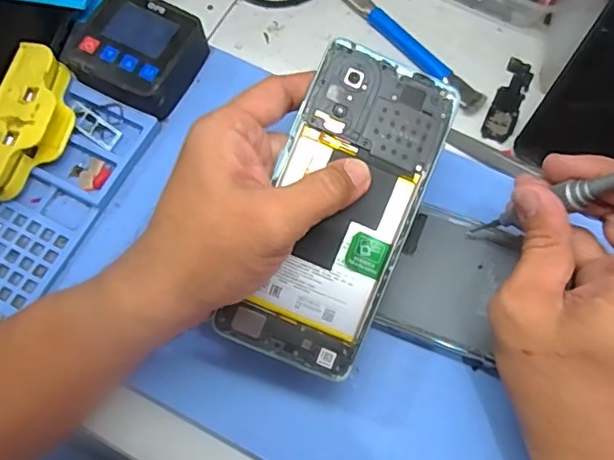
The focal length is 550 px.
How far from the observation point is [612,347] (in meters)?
0.212

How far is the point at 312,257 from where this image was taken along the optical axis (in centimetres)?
27.9

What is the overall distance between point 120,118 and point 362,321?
0.682 feet

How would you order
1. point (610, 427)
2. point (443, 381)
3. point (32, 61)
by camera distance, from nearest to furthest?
point (610, 427), point (443, 381), point (32, 61)

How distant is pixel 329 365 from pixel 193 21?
0.771ft

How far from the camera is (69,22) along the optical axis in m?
0.363

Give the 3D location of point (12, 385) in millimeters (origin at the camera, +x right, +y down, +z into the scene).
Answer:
(-138, 72, 258)

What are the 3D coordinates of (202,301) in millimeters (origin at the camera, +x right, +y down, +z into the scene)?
(-47, 32, 248)

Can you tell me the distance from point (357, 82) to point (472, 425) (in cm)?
19.5

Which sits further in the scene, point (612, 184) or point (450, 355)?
point (450, 355)

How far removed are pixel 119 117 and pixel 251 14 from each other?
0.425 feet

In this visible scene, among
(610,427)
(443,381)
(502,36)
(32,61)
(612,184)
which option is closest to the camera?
(610,427)

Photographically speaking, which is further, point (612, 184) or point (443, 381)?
point (443, 381)

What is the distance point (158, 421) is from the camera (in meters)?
0.308

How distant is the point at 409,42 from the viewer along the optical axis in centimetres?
40.1

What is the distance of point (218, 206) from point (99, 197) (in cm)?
13.9

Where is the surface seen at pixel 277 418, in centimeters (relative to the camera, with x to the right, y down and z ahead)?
(-1.7, 10.4, 30.5)

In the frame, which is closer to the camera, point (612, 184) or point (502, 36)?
point (612, 184)

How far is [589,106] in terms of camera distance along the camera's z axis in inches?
13.22

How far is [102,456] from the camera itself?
1.661 feet

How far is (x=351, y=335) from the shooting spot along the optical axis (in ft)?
0.923

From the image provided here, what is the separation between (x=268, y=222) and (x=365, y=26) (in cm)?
23.9

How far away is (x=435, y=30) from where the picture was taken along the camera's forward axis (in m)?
0.406
